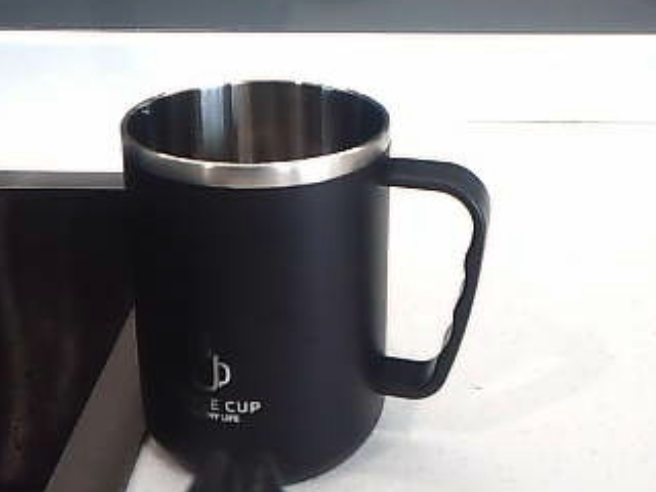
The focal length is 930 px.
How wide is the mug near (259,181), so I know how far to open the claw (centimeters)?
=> 10.7
